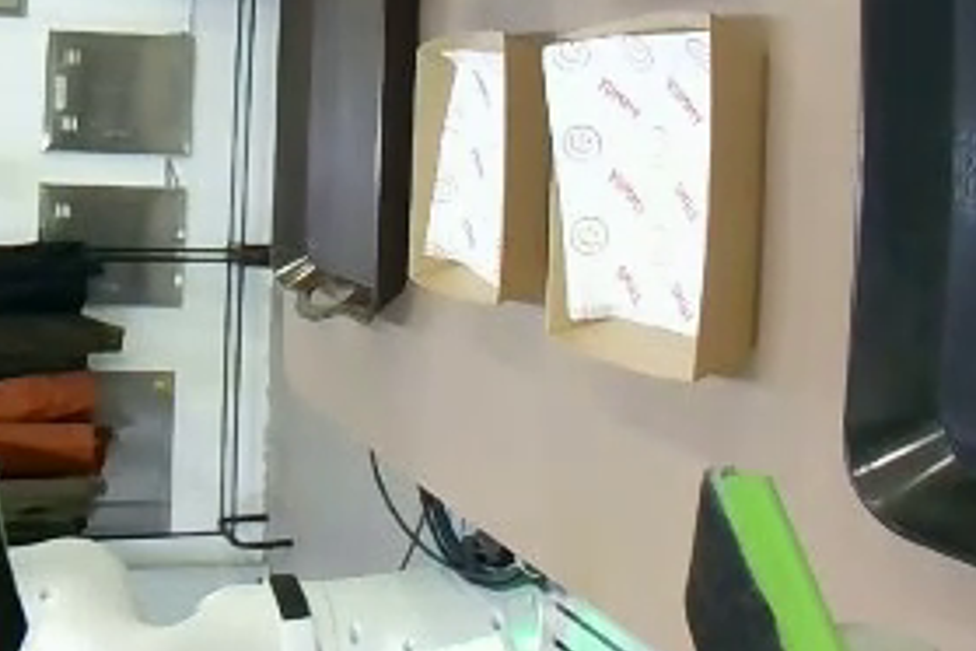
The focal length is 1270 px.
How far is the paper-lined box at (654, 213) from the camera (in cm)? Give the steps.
Real span ≈ 15.1 cm
Edges: (654, 19), (654, 376)
Span in pixels = 376 - 19 = 357 px
Depth = focal length * real span / span in pixels = 1270 * 15.1 / 357 = 53.7 cm
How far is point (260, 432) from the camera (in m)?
4.366
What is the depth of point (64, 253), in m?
4.016
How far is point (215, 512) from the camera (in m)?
4.304
